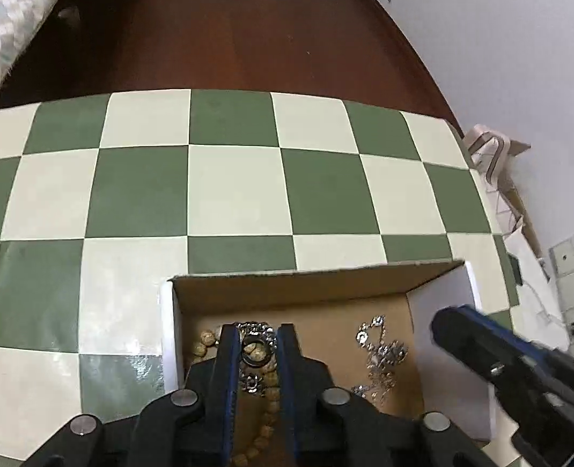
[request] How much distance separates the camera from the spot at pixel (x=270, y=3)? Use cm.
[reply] Estimated at 117.7 cm.
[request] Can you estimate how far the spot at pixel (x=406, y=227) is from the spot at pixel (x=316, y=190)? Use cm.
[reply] Straight line: 8.6 cm.
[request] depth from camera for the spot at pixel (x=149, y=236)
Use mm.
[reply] It's about 211 mm away.
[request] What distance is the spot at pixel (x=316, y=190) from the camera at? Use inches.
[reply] 10.3 in, roughly.
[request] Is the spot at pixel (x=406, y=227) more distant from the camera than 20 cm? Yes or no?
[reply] yes
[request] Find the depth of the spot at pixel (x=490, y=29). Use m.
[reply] I'd estimate 0.752 m.
